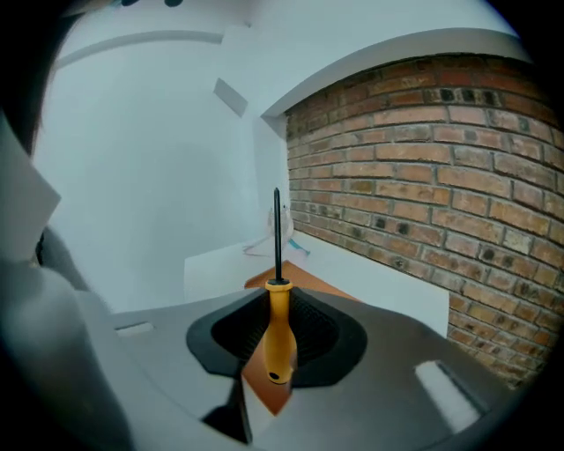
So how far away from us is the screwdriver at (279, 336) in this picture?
It's 9.5 cm away.
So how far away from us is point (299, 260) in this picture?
It's 49.0 cm away.
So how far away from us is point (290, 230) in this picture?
It's 69.1 cm away.
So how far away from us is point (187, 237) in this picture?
It's 58.8 cm away.
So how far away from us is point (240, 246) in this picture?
It's 62.2 cm away.
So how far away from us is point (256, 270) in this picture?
It's 44.2 cm away.
